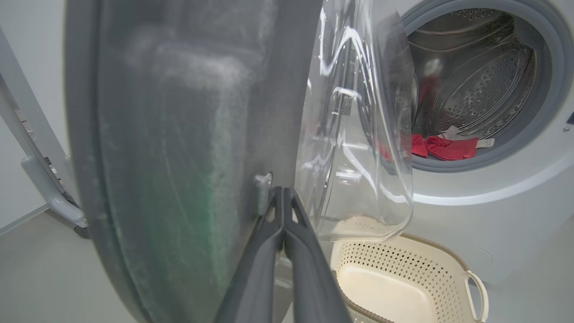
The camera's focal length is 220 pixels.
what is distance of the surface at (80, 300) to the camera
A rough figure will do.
It's about 46 centimeters away.
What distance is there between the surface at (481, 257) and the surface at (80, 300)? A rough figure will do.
Estimated: 92 centimeters.
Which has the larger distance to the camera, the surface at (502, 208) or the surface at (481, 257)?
Looks like the surface at (481, 257).
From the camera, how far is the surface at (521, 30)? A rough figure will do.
It's about 32 centimeters away.
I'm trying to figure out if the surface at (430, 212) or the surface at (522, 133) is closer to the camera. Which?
The surface at (522, 133) is closer.
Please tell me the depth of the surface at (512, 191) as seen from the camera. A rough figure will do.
Somewhere near 41 centimeters.
